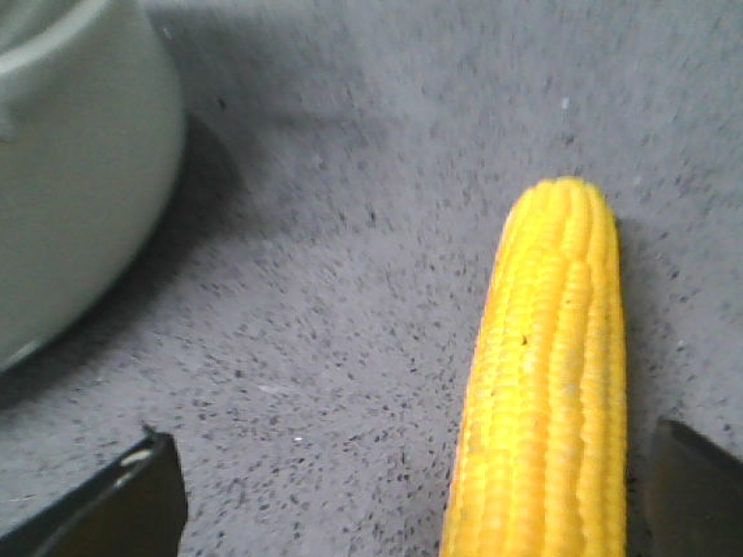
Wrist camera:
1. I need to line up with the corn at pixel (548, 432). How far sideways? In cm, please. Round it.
Best guess: 4 centimetres right.
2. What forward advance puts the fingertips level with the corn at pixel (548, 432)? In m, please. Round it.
0.05 metres or so.
